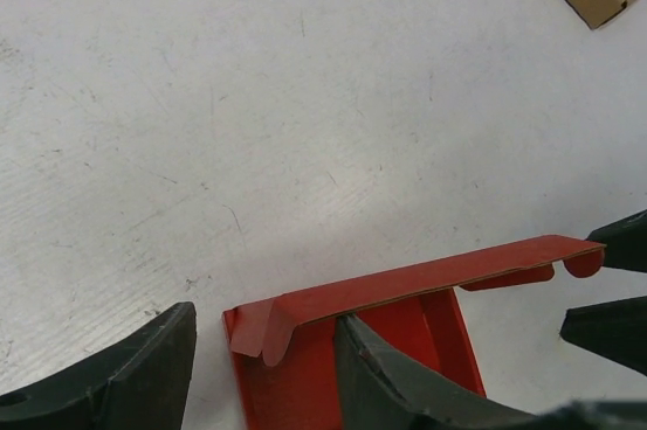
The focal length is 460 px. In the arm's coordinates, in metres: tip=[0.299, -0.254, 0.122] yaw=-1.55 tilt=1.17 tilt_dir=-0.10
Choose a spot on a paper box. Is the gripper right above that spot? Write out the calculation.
Paper box: pixel (304, 394)
Spot straight below the gripper: (220, 345)
Gap right in the image ≈ 0.047 m
Gap up in the image ≈ -0.025 m
Image right, in the arm's axes = (cos(yaw), sin(yaw)) = (cos(-1.55), sin(-1.55)) = (0.021, -1.000)
Image up, in the arm's axes = (-sin(yaw), cos(yaw)) = (1.000, 0.021)
Move = gap right × image right + gap up × image up = 0.047 × (0.021, -1.000) + (-0.025) × (1.000, 0.021) = (-0.024, -0.048) m
Goal = tip + move = (0.299, -0.254) + (-0.024, -0.048) = (0.275, -0.302) m
Length of the move = √((-0.024)² + (-0.048)²) = 0.054 m
Lined up (within 0.02 m)? 0.054 ≥ 0.02, so no
